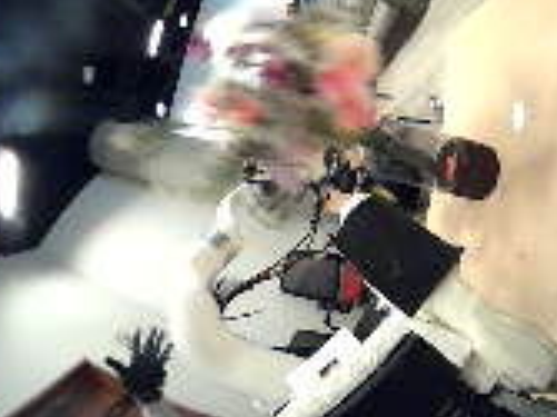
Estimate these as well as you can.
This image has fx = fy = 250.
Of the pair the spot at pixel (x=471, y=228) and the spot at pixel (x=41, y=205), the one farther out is the spot at pixel (x=41, y=205).
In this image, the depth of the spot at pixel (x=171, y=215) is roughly 8.4 feet.
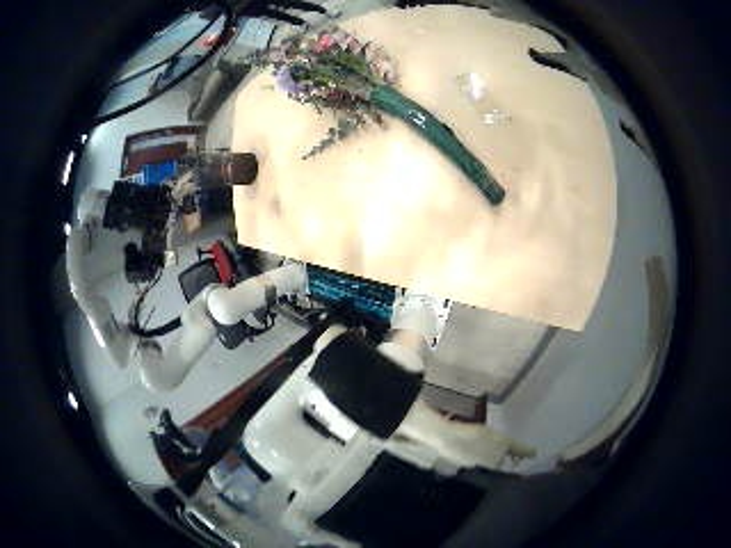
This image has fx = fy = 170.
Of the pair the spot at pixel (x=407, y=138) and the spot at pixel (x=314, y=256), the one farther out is the spot at pixel (x=314, y=256).
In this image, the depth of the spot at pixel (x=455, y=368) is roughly 3.8 feet.
